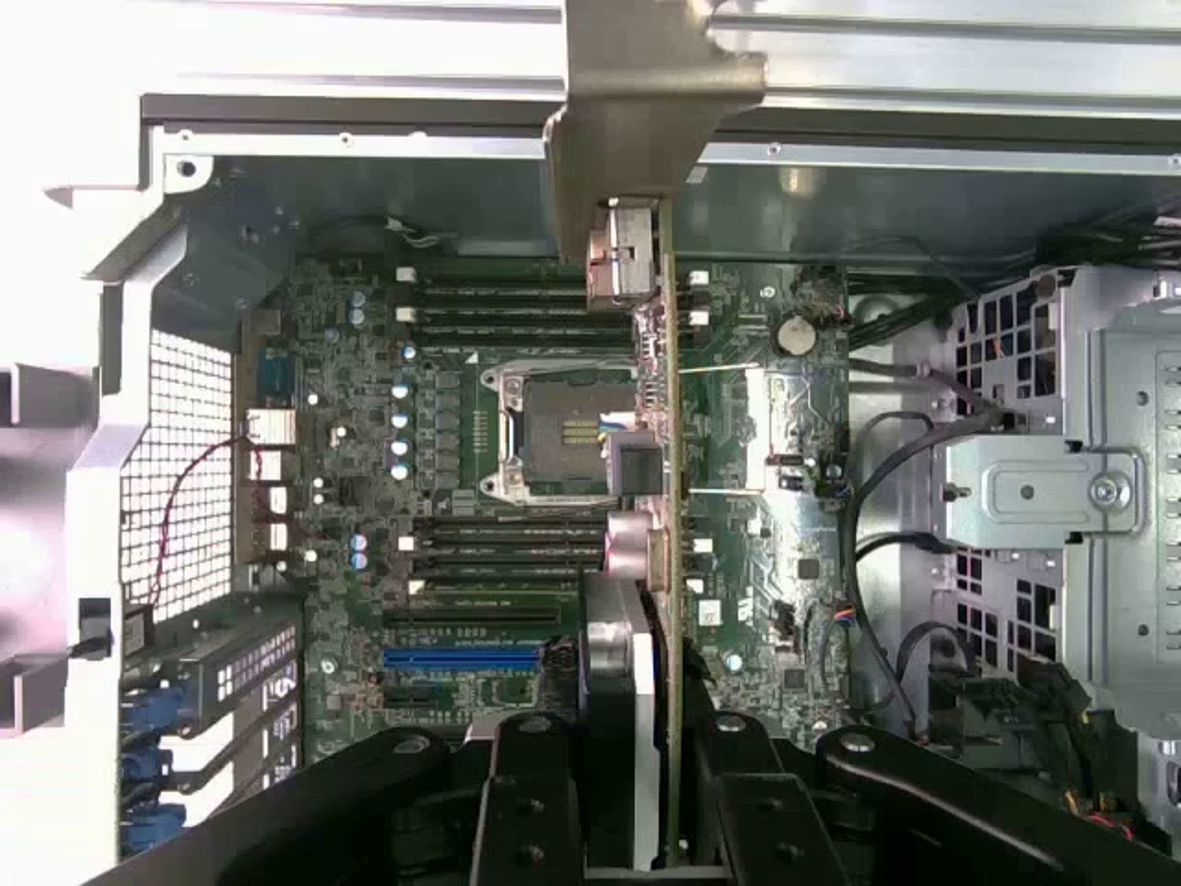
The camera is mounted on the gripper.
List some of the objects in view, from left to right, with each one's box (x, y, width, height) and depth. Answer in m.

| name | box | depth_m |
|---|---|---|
| black memory slot | [410, 565, 171, 20] | 0.387 |
| black memory slot | [415, 545, 188, 22] | 0.386 |
| black memory slot | [423, 526, 182, 22] | 0.387 |

